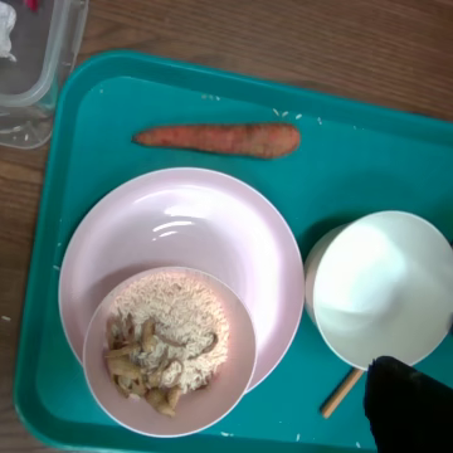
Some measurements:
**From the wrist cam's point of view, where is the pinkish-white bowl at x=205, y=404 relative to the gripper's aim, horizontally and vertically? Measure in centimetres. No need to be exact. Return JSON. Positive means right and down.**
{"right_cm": 3, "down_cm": 18}

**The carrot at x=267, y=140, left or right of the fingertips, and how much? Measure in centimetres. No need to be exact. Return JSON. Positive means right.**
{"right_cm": 7}

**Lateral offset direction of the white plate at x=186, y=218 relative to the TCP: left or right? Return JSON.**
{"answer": "right"}

